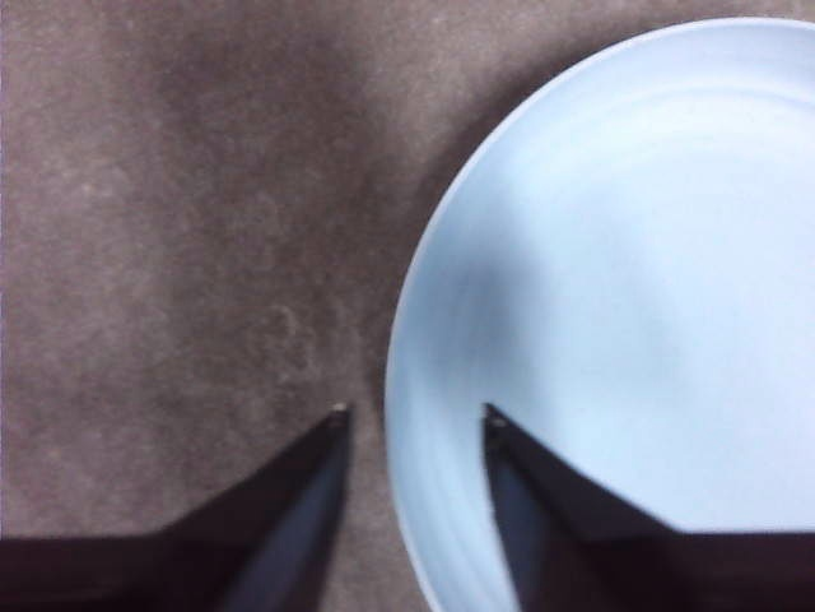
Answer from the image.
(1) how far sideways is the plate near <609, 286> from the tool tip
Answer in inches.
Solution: 2.3 inches to the right
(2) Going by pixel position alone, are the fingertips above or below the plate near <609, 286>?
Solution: below
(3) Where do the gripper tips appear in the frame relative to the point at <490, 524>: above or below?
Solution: above
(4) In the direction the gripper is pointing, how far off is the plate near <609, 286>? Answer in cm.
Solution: 4.9 centimeters
